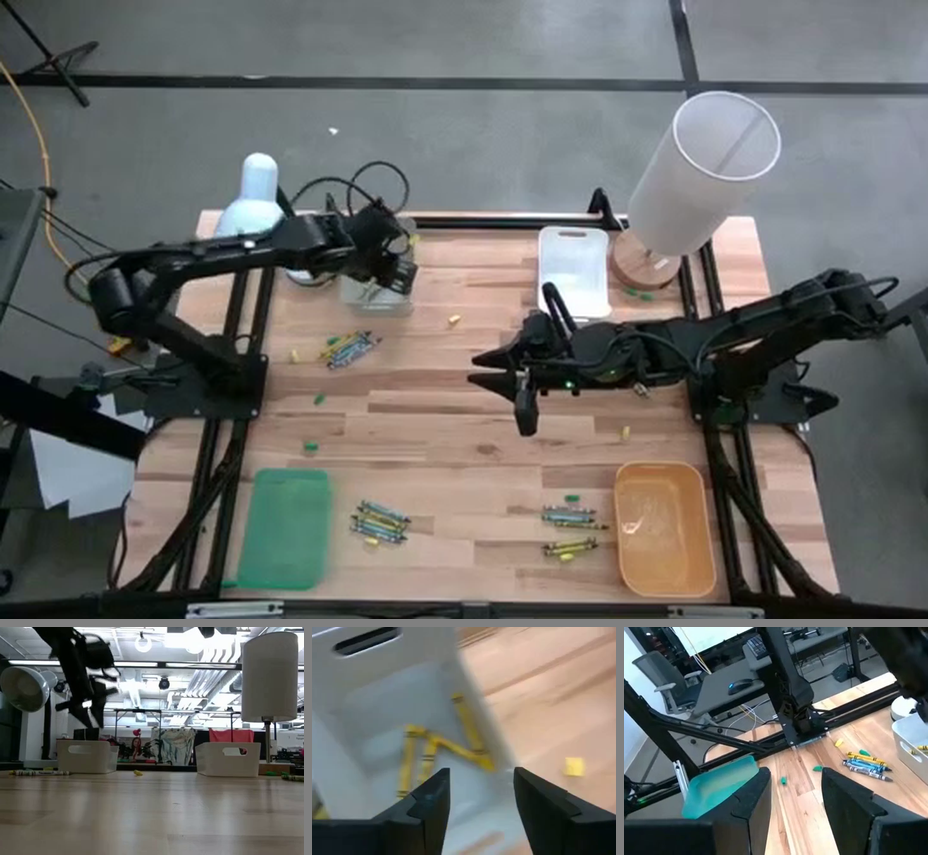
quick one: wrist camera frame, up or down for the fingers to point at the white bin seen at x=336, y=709 up
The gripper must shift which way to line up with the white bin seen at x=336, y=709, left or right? left
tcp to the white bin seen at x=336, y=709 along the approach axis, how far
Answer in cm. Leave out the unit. 9.9
